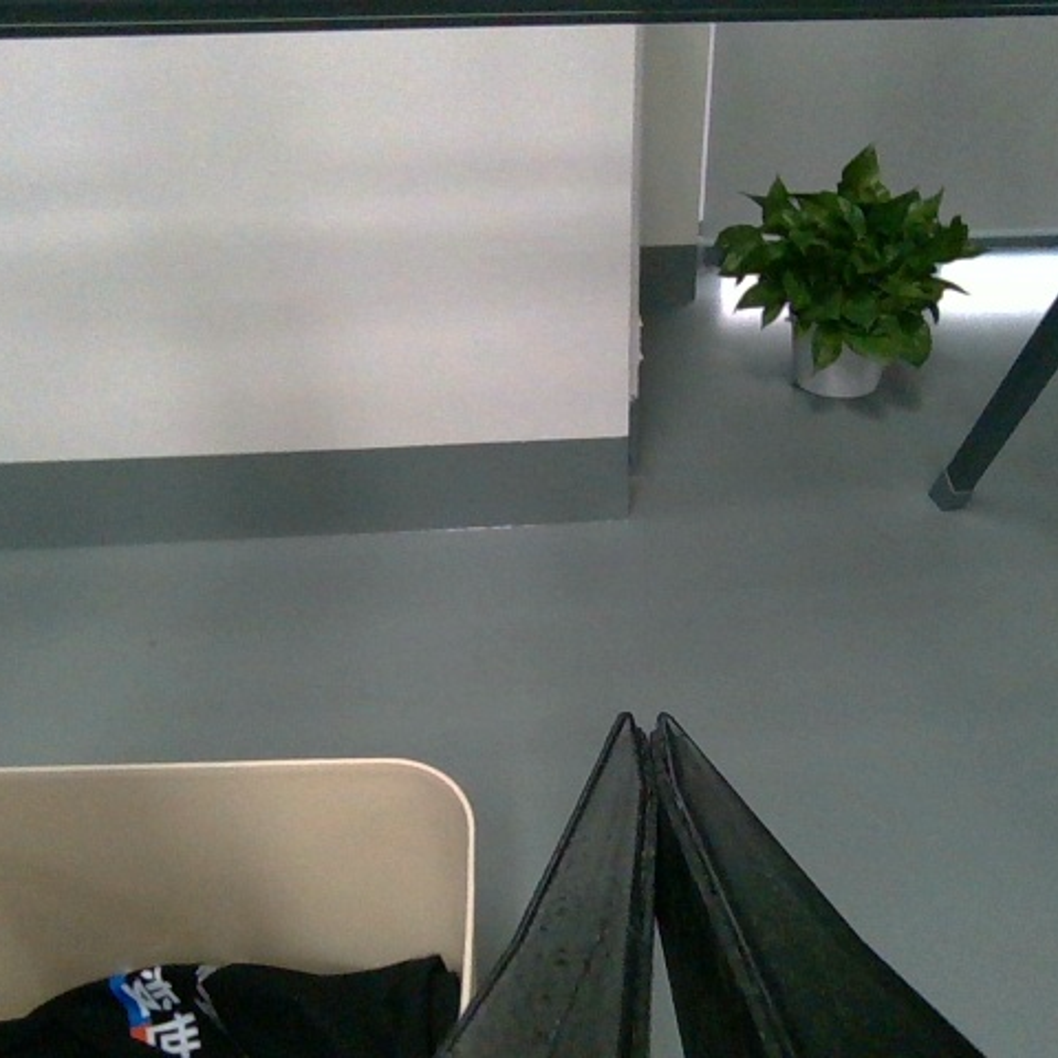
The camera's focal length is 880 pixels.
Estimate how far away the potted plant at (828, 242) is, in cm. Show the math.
Real size ≈ 32.1 cm
Edges: (764, 194), (925, 314)
Size in pixels = √((925 − 764)² + (314 − 194)²) = 201 px
Distance = focal length × real size ÷ size in pixels = 880 × 32.1 ÷ 201 = 140.5 cm
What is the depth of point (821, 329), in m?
1.30
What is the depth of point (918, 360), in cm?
128.5
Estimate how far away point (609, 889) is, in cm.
7.1
